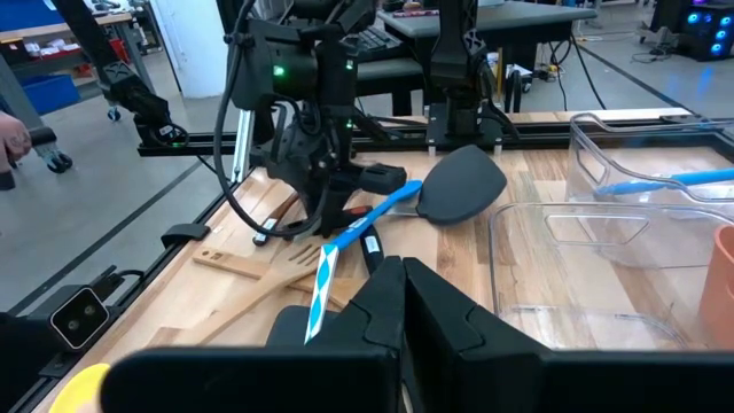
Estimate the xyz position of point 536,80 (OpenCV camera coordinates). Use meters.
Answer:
(1.732, -1.301, 3.823)

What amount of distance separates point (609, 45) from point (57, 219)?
236.84 inches

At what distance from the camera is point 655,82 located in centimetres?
344.8

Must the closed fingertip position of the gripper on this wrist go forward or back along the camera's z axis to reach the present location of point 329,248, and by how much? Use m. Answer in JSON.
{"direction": "forward", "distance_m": 0.229}

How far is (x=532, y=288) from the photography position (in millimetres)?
362

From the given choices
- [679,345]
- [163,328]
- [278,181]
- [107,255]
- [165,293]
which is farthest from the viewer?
[107,255]

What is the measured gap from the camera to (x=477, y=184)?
441 millimetres

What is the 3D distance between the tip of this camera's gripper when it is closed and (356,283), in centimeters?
28.3

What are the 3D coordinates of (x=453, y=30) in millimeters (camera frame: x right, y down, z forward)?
(121, -250, 525)

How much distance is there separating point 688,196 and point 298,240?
0.481m

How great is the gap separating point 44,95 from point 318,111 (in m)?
4.124

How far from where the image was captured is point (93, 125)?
4040 mm

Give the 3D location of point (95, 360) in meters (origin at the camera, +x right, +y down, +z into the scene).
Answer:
(-0.248, 0.140, 0.338)

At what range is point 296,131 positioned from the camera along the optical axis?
385mm

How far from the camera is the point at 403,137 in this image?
25.60 inches

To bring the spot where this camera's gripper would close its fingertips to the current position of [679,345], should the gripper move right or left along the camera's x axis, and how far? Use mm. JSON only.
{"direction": "right", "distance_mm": 239}

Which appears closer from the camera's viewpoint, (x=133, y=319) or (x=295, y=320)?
(x=295, y=320)

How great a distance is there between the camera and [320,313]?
0.977 feet

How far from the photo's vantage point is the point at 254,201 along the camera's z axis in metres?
0.562

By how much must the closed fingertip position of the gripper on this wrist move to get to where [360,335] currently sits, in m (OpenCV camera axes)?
(-0.012, 0.003, -0.047)

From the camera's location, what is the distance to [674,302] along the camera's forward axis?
0.332 metres

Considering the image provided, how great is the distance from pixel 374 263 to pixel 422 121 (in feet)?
1.475

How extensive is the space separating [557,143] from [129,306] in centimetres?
64.0

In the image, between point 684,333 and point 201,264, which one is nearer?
point 684,333

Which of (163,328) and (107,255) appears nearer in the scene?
(163,328)

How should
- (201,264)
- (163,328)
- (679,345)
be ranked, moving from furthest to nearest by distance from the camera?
(201,264) → (163,328) → (679,345)

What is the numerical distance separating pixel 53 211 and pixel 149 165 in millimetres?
714
